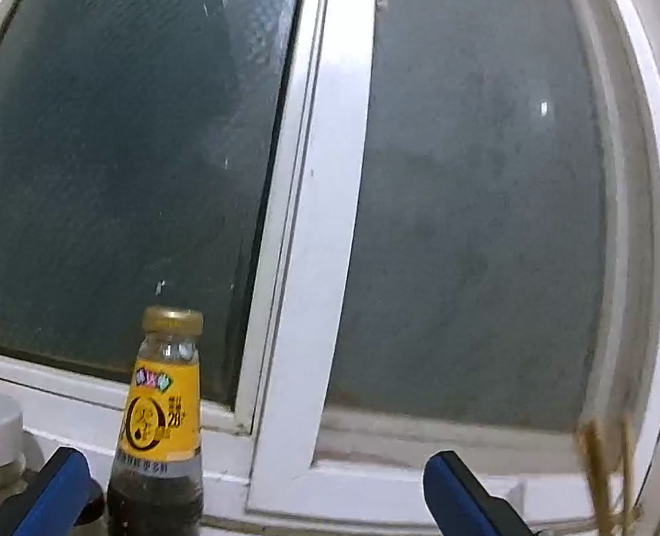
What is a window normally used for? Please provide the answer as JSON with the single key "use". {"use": "admitting light and air into a room"}
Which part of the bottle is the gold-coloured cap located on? On the top of the bottle.
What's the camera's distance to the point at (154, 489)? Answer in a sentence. The distance between the camera and the point at (154, 489) comes out to 16.6 centimetres.
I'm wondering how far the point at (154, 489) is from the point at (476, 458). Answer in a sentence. The 3D distance between the point at (476, 458) and the point at (154, 489) comes to 24.3 centimetres.
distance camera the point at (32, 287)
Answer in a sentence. Seen from the camera, the point at (32, 287) lies at a depth of 25.8 centimetres.
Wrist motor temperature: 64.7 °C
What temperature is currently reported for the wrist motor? 64.7 °C
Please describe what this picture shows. The picture shows a bottle with a yellow label and a gold-coloured cap standing in front of a white-framed window, with the blue and black tips of a gripper at the lower edge.
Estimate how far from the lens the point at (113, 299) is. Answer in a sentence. From the lens, the point at (113, 299) is about 26.9 centimetres away.
